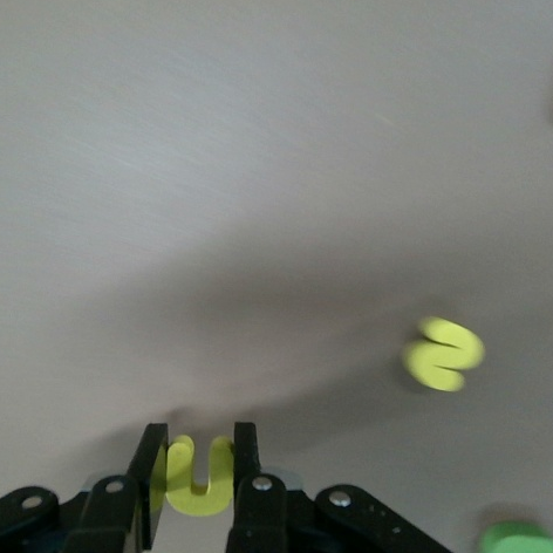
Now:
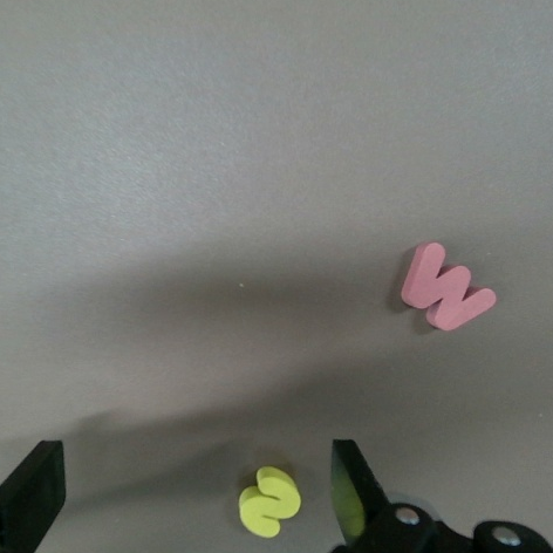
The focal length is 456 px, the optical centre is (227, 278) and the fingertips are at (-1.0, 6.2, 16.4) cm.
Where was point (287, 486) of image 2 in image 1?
[462, 333]
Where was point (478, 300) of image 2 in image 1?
out of view
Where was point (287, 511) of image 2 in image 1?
[470, 361]
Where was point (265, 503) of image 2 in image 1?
[439, 351]
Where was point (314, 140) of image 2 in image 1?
out of view
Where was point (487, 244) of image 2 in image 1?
out of view
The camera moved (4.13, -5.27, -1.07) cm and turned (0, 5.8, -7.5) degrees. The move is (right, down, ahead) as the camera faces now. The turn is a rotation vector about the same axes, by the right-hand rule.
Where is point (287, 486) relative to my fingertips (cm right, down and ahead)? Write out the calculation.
In image 1: (462, 333)
Lens distortion: small
Without the rotation = (462, 333) rotated by (0, -5.8, 7.5) degrees = (398, 357)
Parallax in y = 357 − 486 = -129 px
Pixels from centre = 357 − 278 = 79 px
Depth = (focal length × move down − pixels from centre × move ahead) / parallax = (456 × (-5.27) − 79 × (-1.07)) / (-129) = (-2403.12 − (-84.53)) / (-129) = -2318.59 / (-129) = 18.0 cm
Right of the camera = (x − centre x) × depth / focal length = (287 − 227) × 18.0 / 456 = 2.4 cm
Down from the camera = (y − centre y) × depth / focal length = (486 − 278) × 18.0 / 456 = 8.2 cm
Offset = (right, down, depth) − fingertips = (2.4, 8.2, 18.0) − (-1.0, 6.2, 16.4) = (3.4, 2.0, 1.6) cm
Would the fingertips close on that exact spot? no
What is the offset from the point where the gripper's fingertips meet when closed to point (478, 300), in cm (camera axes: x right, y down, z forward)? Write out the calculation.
In image 1: out of view, so can't triangulate
Depth by eye ≈ 17.3 cm
Right of the camera = (x − centre x) × depth / focal length = (478 − 227) × 17.3 / 456 = 9.5 cm
Down from the camera = (y − centre y) × depth / focal length = (300 − 278) × 17.3 / 456 = 0.8 cm
Offset = (right, down, depth) − fingertips = (9.5, 0.8, 17.3) − (-1.0, 6.2, 16.4) = (10.5, -5.4, 0.9) cm
Would the fingertips close on that exact spot? no
